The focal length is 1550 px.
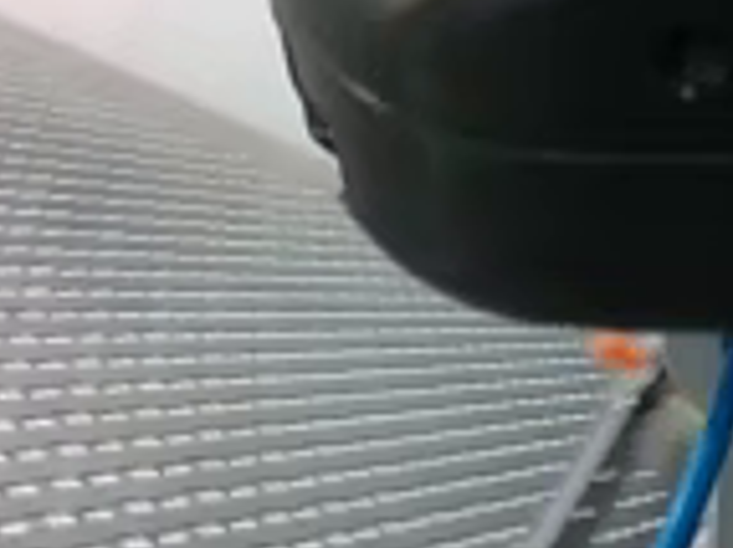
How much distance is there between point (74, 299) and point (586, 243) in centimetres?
49.0

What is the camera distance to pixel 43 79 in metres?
0.772

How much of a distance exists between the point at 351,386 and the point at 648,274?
51.4 cm

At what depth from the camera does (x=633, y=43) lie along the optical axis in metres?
0.079

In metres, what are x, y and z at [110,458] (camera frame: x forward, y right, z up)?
(0.469, -0.073, -0.054)

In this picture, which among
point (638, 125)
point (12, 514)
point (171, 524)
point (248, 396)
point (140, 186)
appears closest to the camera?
point (638, 125)

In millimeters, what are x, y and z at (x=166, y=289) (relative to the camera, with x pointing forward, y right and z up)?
(606, -73, -7)

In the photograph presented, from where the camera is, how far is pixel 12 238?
23.19 inches

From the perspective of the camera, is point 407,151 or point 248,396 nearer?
point 407,151

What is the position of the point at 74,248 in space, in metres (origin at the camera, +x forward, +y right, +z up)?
(0.606, -0.105, 0.008)

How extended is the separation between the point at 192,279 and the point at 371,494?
0.146 m

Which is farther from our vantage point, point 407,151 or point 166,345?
point 166,345

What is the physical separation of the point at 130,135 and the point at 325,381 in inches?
8.38

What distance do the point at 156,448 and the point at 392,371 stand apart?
0.159 metres

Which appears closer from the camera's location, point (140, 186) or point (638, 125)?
point (638, 125)

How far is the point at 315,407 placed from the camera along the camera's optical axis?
565 mm

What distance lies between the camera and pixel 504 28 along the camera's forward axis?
79mm

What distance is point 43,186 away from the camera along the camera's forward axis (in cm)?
64.7

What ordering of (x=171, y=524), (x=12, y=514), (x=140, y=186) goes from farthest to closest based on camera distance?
(x=140, y=186)
(x=171, y=524)
(x=12, y=514)

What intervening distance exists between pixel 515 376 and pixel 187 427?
218mm

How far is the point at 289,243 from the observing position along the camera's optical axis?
71.8 centimetres

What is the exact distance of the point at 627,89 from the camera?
80 mm

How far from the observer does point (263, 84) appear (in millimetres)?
1315
